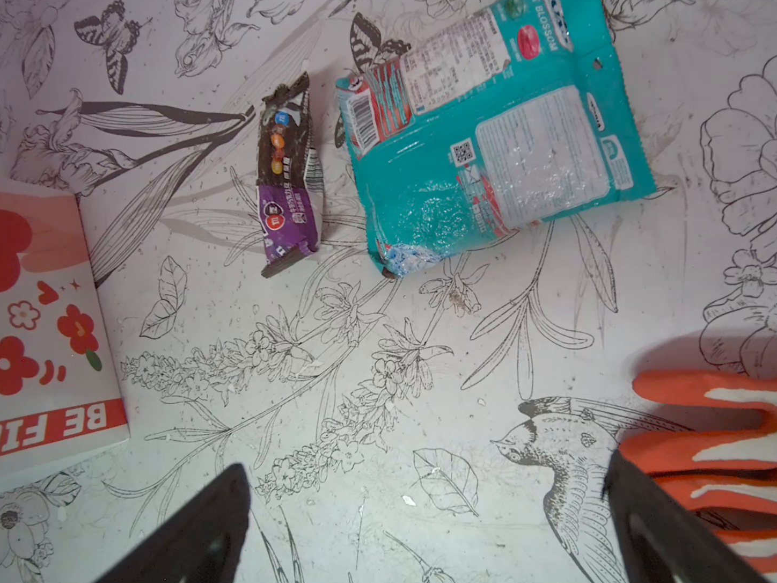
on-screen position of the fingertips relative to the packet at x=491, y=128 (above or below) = below
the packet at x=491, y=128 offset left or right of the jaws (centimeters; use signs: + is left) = -3.4
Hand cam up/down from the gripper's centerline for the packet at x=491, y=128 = up
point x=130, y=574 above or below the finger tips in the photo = below
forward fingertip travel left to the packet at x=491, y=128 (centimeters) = 15.4
